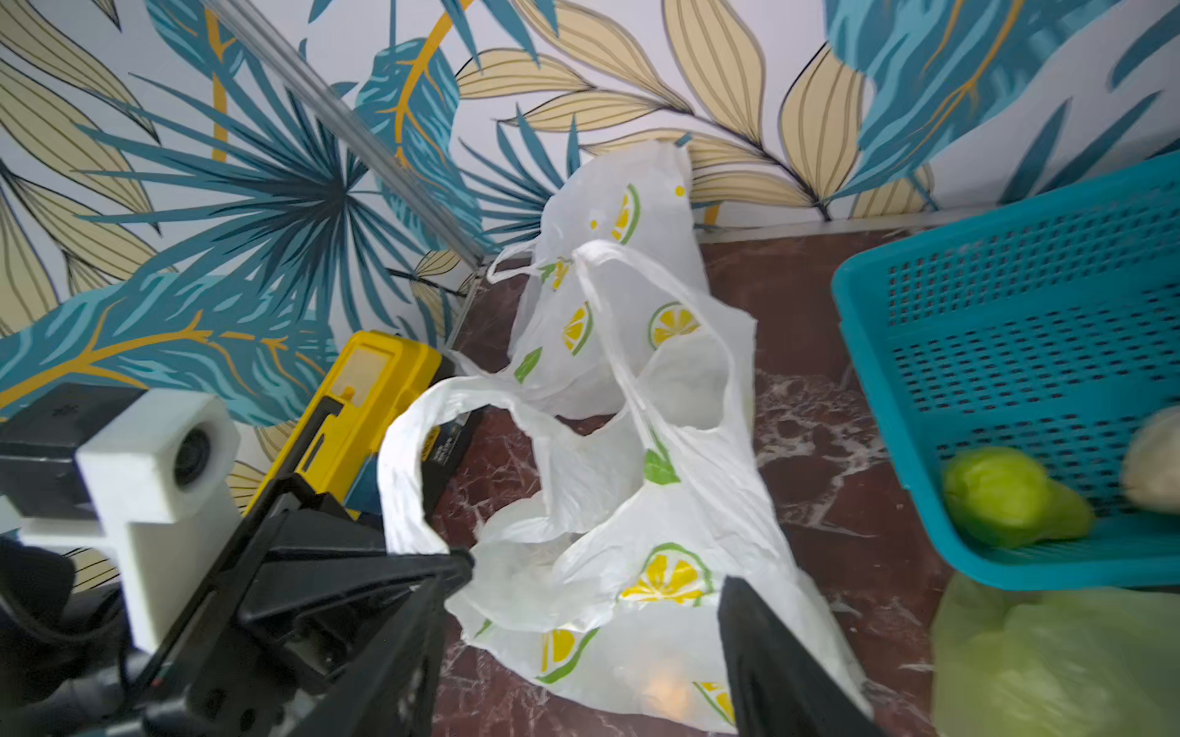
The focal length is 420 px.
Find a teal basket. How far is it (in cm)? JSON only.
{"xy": [1010, 318], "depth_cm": 39.8}
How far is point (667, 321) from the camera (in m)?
0.48
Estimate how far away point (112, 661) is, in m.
0.16
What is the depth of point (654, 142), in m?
0.52
